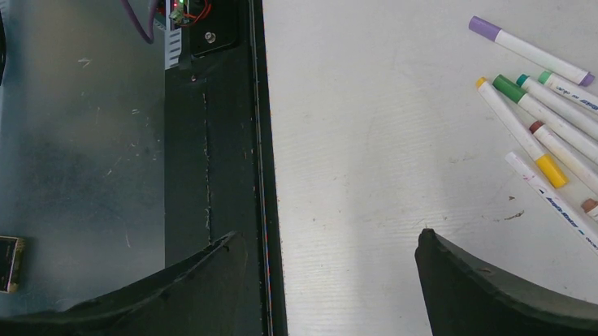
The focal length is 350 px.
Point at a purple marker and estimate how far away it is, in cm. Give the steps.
Position in the image: (483, 28)
Edges: (471, 22), (591, 82)
Size in the image = √((591 - 471)² + (82 - 22)²) = 134 px
Real size ≈ 12.2 cm
Depth = focal length · real size / size in the image = 350 · 12.2 / 134 = 31.9 cm
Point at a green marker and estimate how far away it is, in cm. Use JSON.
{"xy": [575, 93], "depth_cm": 30.4}
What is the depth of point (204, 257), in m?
0.11
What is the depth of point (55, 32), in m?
0.56
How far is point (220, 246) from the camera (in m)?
0.12
